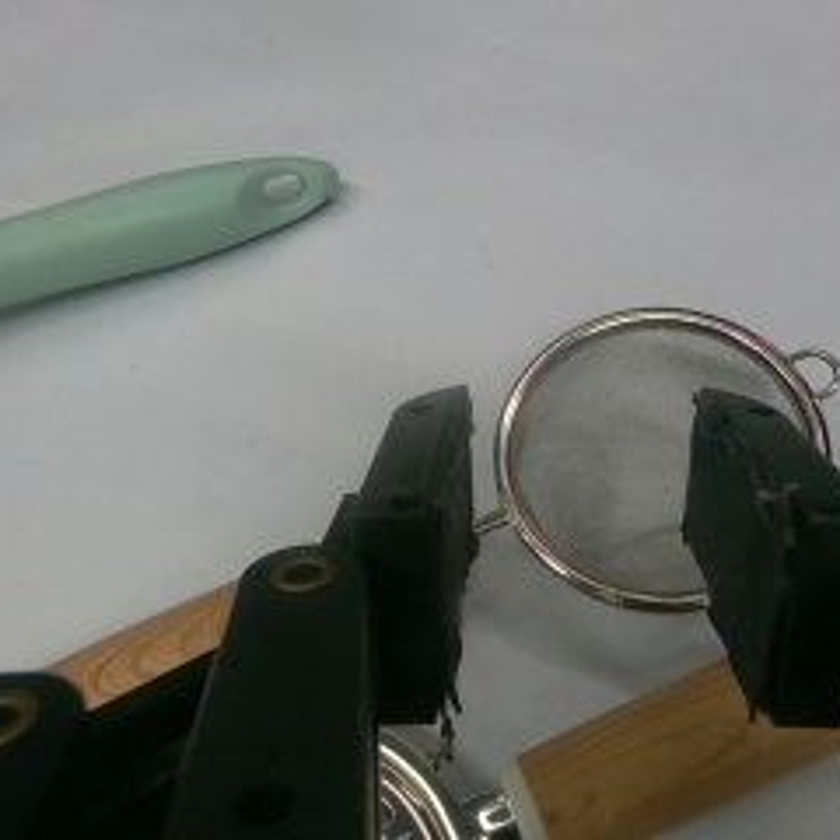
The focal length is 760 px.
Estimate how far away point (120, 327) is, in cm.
21.7
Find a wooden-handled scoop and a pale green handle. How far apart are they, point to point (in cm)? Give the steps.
Wooden-handled scoop: at (659, 761), depth ~ 13.7 cm
Pale green handle: at (155, 222), depth ~ 21.5 cm
Gap in the image plane ~ 17.3 cm
Depth gap = 21.5 - 13.7 = 7.8 cm
Total distance = sqrt(gap in the image plane**2 + depth gap**2) = sqrt(17.3**2 + 7.8**2) = 19.0 cm
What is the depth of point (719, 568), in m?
0.093
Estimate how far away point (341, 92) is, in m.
0.266
